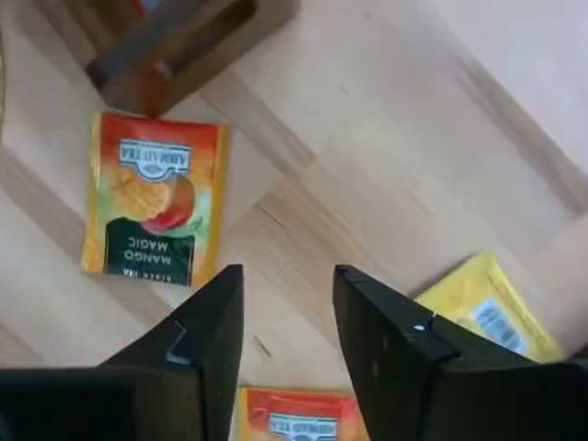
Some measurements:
The scene depth at the spot at [475, 85] is 17.6 centimeters.
From where the picture was taken, the spot at [303, 85] is about 17.6 centimeters away.
The actual distance between the spot at [232, 170] and the spot at [431, 53] is close to 9.9 centimeters.
The camera sees the spot at [540, 86] at a depth of 17.6 centimeters.
